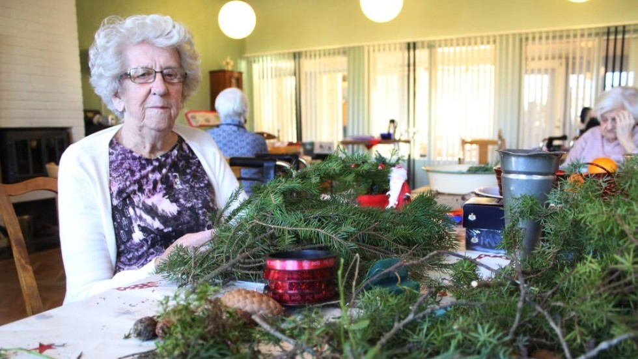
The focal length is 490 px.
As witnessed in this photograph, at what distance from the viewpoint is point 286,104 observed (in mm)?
7895

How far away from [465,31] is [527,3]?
81 cm

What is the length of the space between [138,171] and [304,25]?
6517 mm

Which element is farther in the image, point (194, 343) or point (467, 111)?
point (467, 111)

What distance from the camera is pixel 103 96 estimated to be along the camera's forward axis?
154cm

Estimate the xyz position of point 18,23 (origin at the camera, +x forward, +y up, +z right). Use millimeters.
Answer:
(4418, 1395, -2694)

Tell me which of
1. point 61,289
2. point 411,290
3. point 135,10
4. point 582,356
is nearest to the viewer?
point 582,356

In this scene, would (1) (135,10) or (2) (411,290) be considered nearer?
(2) (411,290)

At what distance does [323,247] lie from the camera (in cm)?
81

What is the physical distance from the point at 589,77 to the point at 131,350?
680 cm

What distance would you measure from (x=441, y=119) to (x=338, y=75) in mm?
1688

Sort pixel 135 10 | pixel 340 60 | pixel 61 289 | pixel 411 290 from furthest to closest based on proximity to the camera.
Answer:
1. pixel 340 60
2. pixel 135 10
3. pixel 61 289
4. pixel 411 290

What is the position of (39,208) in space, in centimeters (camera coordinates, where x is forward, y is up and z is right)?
(479, -28, -272)

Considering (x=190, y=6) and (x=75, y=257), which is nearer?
(x=75, y=257)

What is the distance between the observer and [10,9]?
4.33 m

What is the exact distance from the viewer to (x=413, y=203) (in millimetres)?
1008

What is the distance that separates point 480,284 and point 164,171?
110cm

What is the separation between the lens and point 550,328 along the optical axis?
454 mm

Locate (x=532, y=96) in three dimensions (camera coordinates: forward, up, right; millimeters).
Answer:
(6484, 1088, 2806)

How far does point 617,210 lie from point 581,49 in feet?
21.7

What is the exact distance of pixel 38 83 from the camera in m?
4.63

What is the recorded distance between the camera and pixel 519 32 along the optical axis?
6.32 m

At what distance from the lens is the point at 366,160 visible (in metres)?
1.16
